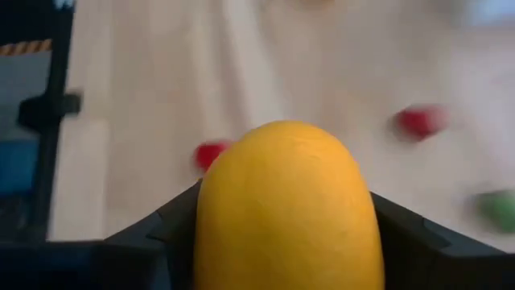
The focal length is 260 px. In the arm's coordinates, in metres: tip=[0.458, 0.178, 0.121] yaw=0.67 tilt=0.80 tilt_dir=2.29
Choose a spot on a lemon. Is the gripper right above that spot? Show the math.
Lemon: pixel (287, 205)
Where the gripper would land: (284, 190)
Offset right in the image ≈ -0.002 m
Offset up in the image ≈ -0.015 m
Image right, in the arm's axes = (cos(yaw), sin(yaw)) = (cos(0.67), sin(0.67)) = (0.784, 0.621)
Image up, in the arm's axes = (-sin(yaw), cos(yaw)) = (-0.621, 0.784)
Move = offset right × image right + offset up × image up = -0.002 × (0.784, 0.621) + (-0.015) × (-0.621, 0.784) = (0.008, -0.013) m
Target = tip + move = (0.458, 0.178) + (0.008, -0.013) = (0.466, 0.165) m
Length of the move = √(0.008² + (-0.013)²) = 0.015 m
Lined up (within 0.02 m)? 0.015 < 0.02, so yes
